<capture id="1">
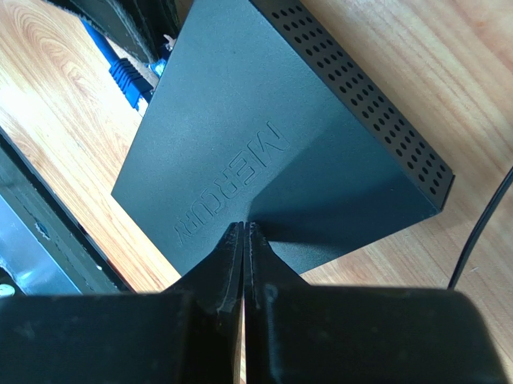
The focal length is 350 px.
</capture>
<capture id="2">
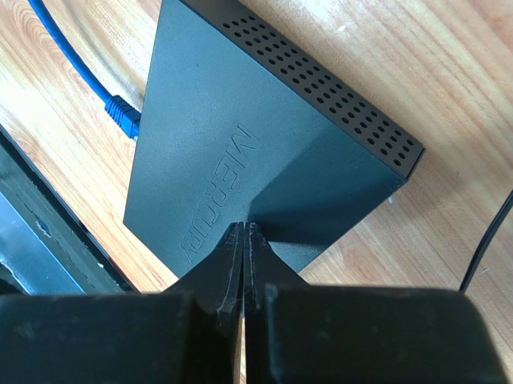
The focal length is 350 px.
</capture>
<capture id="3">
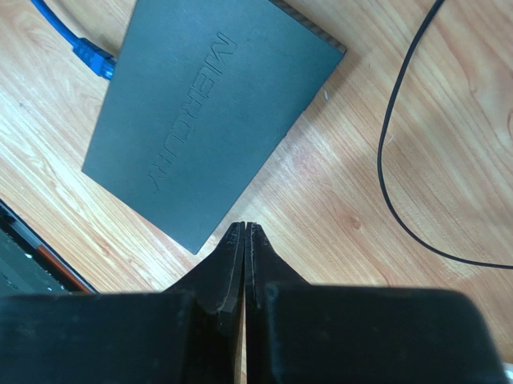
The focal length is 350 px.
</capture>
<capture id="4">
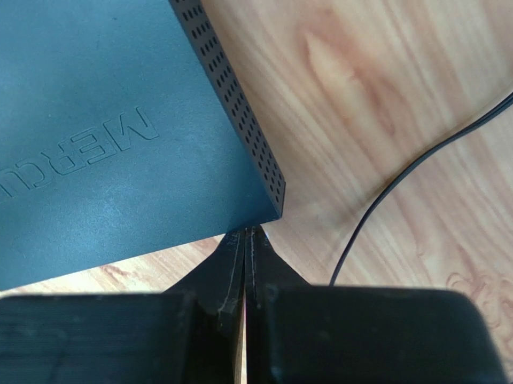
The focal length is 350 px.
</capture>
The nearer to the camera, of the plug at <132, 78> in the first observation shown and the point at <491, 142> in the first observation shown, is the point at <491, 142> in the first observation shown.
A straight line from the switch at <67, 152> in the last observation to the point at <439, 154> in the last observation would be 13 centimeters long.
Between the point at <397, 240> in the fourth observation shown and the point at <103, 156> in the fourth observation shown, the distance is 12 centimeters.
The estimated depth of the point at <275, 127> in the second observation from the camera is 12 centimeters.
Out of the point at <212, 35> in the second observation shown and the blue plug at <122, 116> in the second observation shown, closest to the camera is the point at <212, 35> in the second observation shown.
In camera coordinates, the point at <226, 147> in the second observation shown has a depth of 13 centimeters.
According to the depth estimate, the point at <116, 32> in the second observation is 17 centimeters from the camera.
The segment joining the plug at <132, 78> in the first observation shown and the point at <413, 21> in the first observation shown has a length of 12 centimeters.
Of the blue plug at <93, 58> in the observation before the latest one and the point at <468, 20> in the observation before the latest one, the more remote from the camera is the blue plug at <93, 58> in the observation before the latest one.
